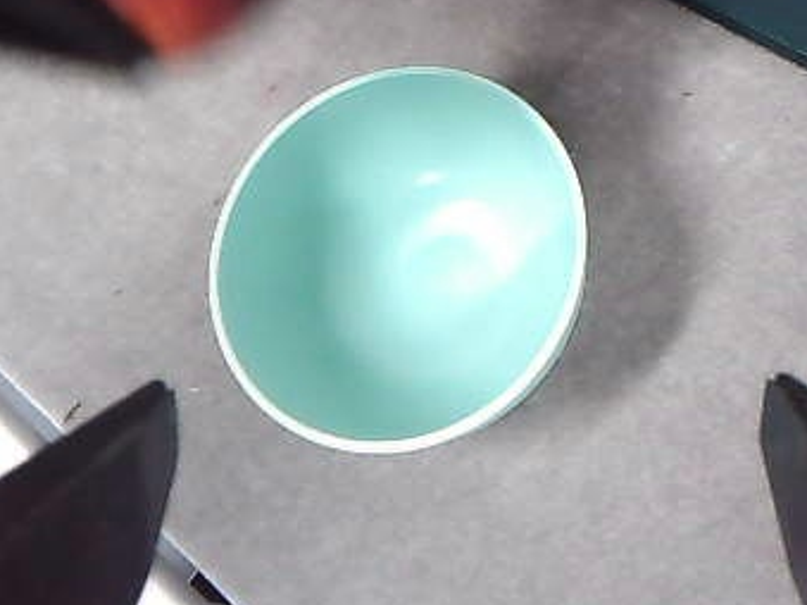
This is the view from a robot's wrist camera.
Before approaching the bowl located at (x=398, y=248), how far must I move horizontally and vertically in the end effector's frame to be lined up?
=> 2.5 centimeters left, 9.5 centimeters down
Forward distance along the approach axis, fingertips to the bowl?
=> 23.7 centimeters
